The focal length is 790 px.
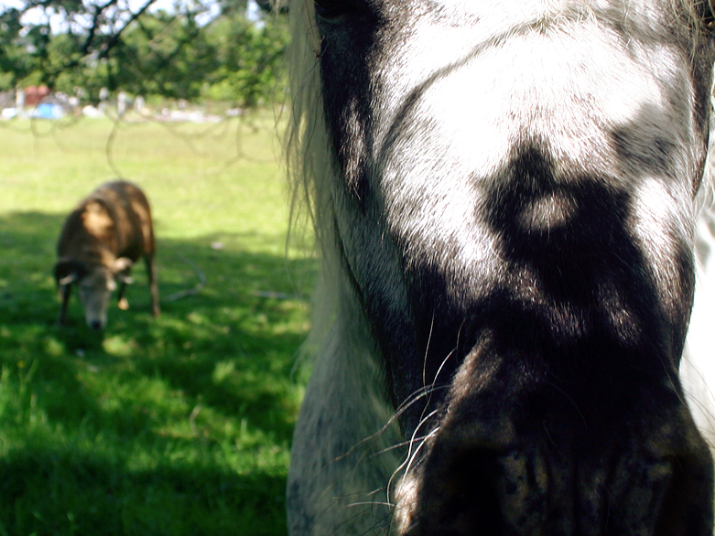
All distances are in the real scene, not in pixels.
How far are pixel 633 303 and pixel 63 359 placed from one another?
241 inches

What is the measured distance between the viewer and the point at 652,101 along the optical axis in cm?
124

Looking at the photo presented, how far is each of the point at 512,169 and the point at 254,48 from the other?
4.88 metres

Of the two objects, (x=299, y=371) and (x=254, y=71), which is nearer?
(x=299, y=371)

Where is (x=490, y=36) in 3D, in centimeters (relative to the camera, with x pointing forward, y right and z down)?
(121, 20, -36)

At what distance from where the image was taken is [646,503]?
102cm

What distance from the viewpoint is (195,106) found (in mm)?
5805

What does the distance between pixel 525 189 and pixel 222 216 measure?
15.8 meters

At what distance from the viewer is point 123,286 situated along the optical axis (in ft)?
32.9

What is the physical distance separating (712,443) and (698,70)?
797mm

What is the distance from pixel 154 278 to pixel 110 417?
198 inches

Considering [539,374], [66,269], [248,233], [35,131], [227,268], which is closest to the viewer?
[539,374]

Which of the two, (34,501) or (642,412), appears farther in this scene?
(34,501)

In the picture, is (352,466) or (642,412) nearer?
(642,412)

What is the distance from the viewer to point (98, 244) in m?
9.24

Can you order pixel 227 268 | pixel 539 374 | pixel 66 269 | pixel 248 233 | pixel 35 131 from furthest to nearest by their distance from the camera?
pixel 248 233 → pixel 227 268 → pixel 66 269 → pixel 35 131 → pixel 539 374

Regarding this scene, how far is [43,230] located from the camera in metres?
13.9

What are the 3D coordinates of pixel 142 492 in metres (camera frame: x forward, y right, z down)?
(3.87, -1.05, 1.08)

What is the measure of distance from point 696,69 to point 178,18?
4.71m

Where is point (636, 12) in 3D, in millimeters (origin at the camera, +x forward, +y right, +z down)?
(1309, 450, -418)

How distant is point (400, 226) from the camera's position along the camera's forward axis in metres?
1.24

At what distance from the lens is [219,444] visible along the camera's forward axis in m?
4.62

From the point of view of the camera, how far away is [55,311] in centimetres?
884
